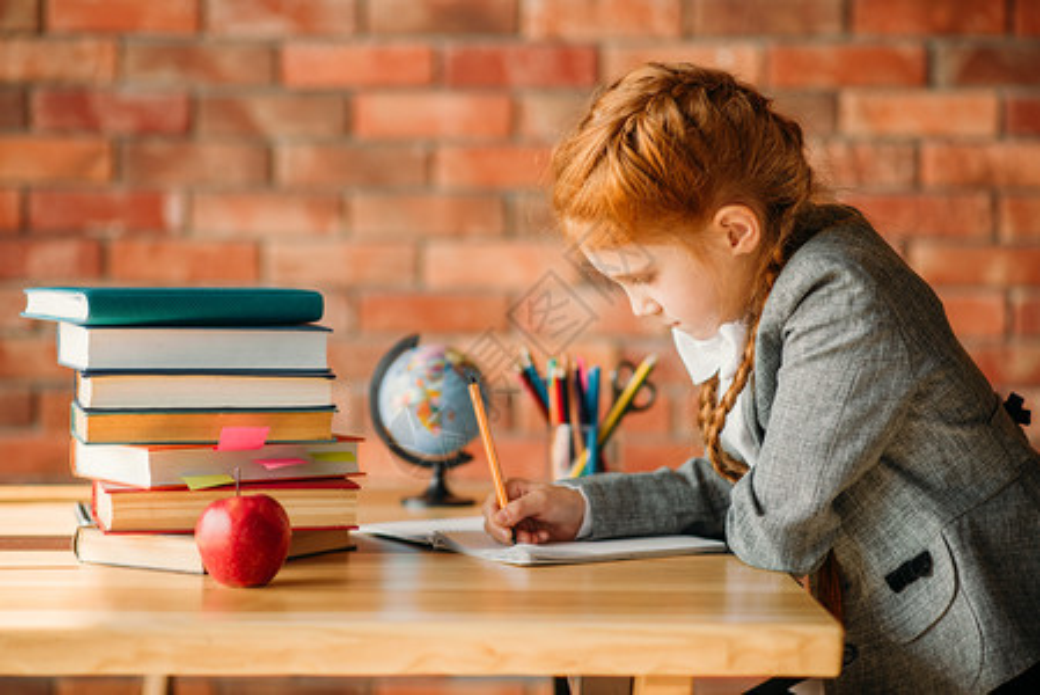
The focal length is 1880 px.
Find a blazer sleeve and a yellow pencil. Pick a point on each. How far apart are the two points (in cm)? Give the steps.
Blazer sleeve: at (821, 411), depth ≈ 163.1 cm
Yellow pencil: at (487, 441), depth ≈ 176.5 cm
Offset across the image ≈ 29.3 cm
Depth offset = 176.5 − 163.1 = 13.4 cm
Straight-line distance = √(offset across the image² + depth offset²) = √(29.3² + 13.4²) = 32.2 cm
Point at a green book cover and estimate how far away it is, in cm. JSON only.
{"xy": [174, 306], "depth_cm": 165.8}
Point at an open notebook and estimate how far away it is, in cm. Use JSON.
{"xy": [538, 554], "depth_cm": 165.1}
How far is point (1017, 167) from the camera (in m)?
2.632
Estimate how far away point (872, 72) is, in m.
2.617
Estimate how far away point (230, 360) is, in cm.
167.9
